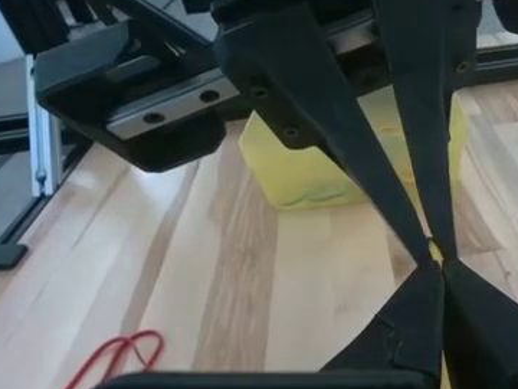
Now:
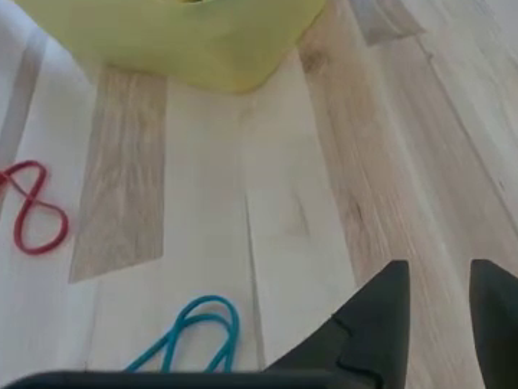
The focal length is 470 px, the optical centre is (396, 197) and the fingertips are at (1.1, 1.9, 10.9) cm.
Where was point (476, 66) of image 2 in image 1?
out of view
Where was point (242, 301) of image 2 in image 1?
out of view
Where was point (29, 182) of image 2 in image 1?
[148, 351]
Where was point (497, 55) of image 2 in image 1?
out of view
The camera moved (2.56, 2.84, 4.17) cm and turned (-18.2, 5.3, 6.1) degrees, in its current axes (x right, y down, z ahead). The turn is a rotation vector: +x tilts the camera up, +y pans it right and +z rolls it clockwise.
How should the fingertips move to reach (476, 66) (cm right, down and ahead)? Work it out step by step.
Same point in image 1: out of view, so can't triangulate
Estimated depth ≈ 28.3 cm
Right of the camera = (x - centre x) * depth / focal length = (476 - 396) * 28.3 / 470 = 4.8 cm
Down from the camera = (y - centre y) * depth / focal length = (66 - 197) * 28.3 / 470 = -7.9 cm
Offset = (right, down, depth) - fingertips = (4.8, -7.9, 28.3) - (1.1, 1.9, 10.9) = (3.7, -9.8, 17.4) cm
Between the fingers? no
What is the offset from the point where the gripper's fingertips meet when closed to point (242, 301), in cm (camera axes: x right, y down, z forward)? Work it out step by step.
Same point in image 1: out of view, so can't triangulate
Estimated depth ≈ 20.9 cm
Right of the camera = (x - centre x) * depth / focal length = (242 - 396) * 20.9 / 470 = -6.8 cm
Down from the camera = (y - centre y) * depth / focal length = (301 - 197) * 20.9 / 470 = 4.6 cm
Offset = (right, down, depth) - fingertips = (-6.8, 4.6, 20.9) - (1.1, 1.9, 10.9) = (-7.9, 2.7, 10.0) cm
Between the fingers? no
